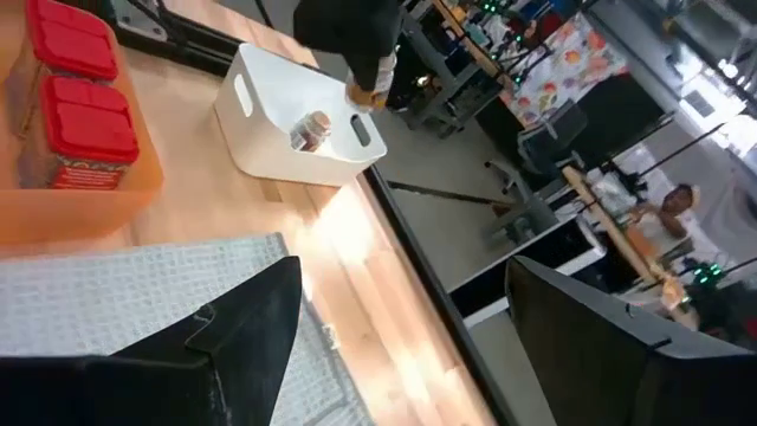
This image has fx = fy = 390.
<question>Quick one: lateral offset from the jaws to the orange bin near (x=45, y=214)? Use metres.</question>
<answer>0.212 m left</answer>
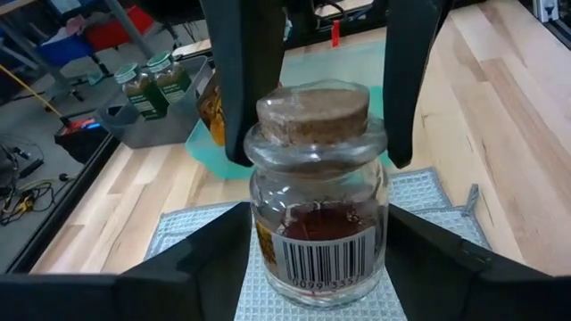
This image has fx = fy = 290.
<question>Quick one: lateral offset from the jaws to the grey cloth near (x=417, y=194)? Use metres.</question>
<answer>0.121 m right</answer>
